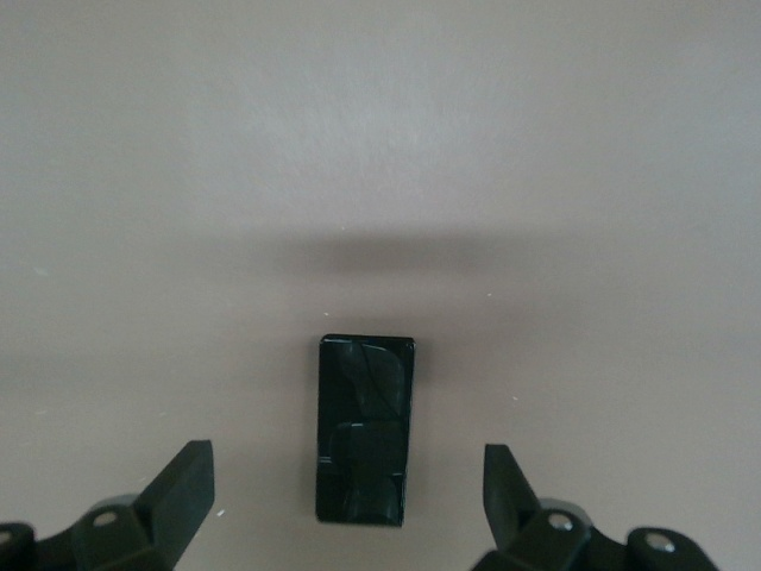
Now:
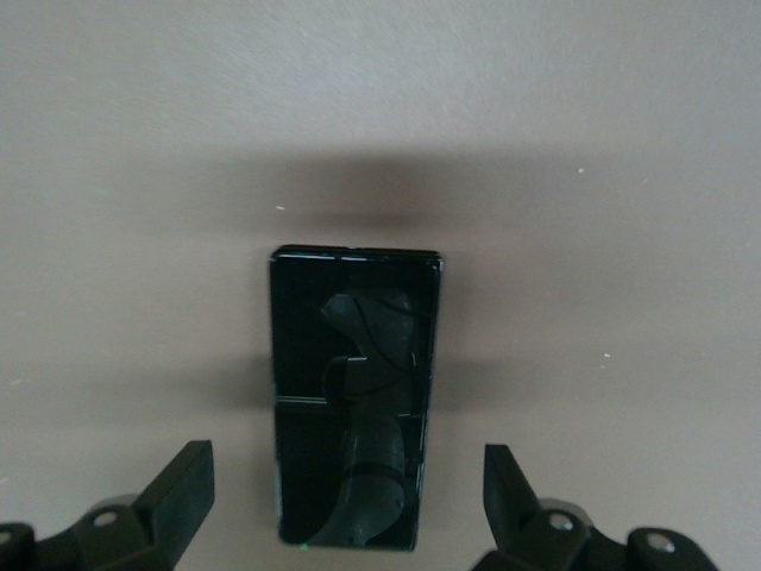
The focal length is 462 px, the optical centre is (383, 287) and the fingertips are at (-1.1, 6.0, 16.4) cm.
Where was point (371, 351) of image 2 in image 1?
[373, 394]
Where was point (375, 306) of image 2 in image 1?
[375, 351]
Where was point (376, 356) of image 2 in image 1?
[376, 398]
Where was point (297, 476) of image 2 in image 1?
[328, 475]
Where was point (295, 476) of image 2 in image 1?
[327, 475]
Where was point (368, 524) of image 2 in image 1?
[373, 506]
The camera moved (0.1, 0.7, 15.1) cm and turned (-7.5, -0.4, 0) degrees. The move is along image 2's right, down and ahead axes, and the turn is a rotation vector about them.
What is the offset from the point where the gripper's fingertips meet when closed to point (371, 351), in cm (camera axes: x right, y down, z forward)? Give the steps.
In image 1: (373, 394)
Lens distortion: small
With the camera's turn undone = (373, 394) rotated by (7.5, 0.4, 0) degrees = (376, 332)
Shift in y = 332 − 351 = -19 px
Pixels from centre = 332 − 287 = 45 px
Depth = (focal length × move down − pixels from centre × move ahead) ÷ shift = (462 × 0.7 − 45 × 15.1) ÷ (-19) = (323.4 − 679.5) ÷ (-19) = -356.1 ÷ (-19) = 18.7 cm
Right of the camera = (x − centre x) × depth ÷ focal length = (371 − 383) × 18.7 ÷ 462 = -0.5 cm
Down from the camera = (y − centre y) × depth ÷ focal length = (351 − 287) × 18.7 ÷ 462 = 2.6 cm
Offset = (right, down, depth) − fingertips = (-0.5, 2.6, 18.7) − (-1.1, 6.0, 16.4) = (0.6, -3.4, 2.3) cm
Is that point where the fingertips would close? no
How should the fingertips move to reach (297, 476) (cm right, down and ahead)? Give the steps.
In image 1: (328, 475)
Lens distortion: small
With the camera's turn undone = (328, 475) rotated by (7.5, 0.4, 0) degrees = (334, 408)
Shift in y = 408 − 476 = -68 px
Pixels from centre = 408 − 287 = 121 px
Depth = (focal length × move down − pixels from centre × move ahead) ÷ shift = (462 × 0.7 − 121 × 15.1) ÷ (-68) = (323.4 − 1827.1) ÷ (-68) = -1503.7 ÷ (-68) = 22.1 cm
Right of the camera = (x − centre x) × depth ÷ focal length = (297 − 383) × 22.1 ÷ 462 = -4.1 cm
Down from the camera = (y − centre y) × depth ÷ focal length = (476 − 287) × 22.1 ÷ 462 = 9.0 cm
Offset = (right, down, depth) − fingertips = (-4.1, 9.0, 22.1) − (-1.1, 6.0, 16.4) = (-3.0, 3.0, 5.7) cm
Is that point where the fingertips would close? no
